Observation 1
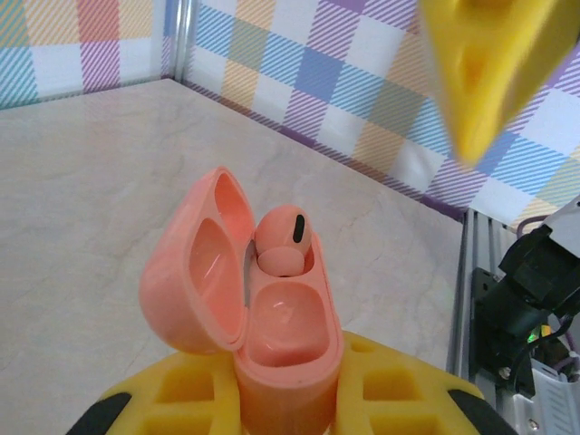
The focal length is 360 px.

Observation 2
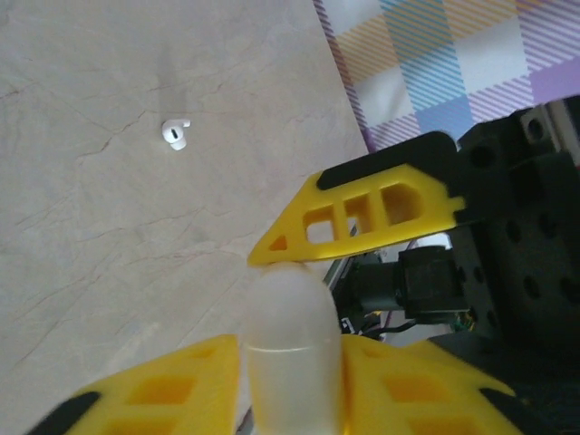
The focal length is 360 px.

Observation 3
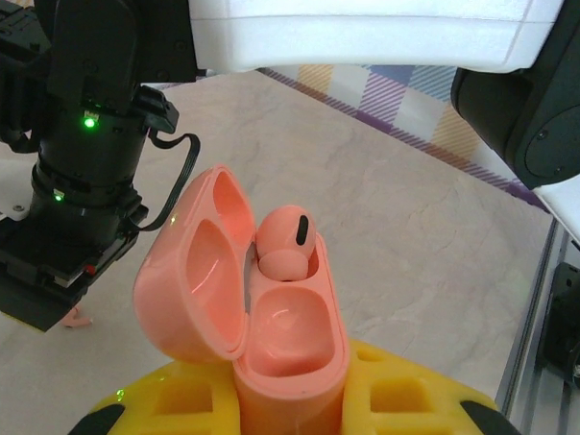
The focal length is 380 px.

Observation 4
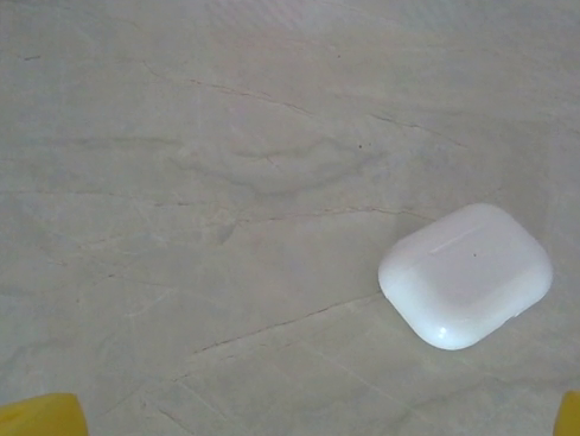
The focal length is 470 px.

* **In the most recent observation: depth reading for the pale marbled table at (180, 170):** 22 centimeters
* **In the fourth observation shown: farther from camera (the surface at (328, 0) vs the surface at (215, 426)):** The surface at (328, 0)
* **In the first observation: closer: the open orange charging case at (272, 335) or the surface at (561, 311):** The open orange charging case at (272, 335)
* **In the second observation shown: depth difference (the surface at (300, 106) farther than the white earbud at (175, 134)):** 18 centimeters
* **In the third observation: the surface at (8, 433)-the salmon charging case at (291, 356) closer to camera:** The salmon charging case at (291, 356)
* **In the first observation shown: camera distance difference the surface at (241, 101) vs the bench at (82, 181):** 39 centimeters
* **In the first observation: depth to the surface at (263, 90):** 81 centimeters
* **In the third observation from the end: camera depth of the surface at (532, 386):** 8 centimeters
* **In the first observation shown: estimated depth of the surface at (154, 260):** 6 centimeters
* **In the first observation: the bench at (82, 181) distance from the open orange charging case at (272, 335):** 47 centimeters
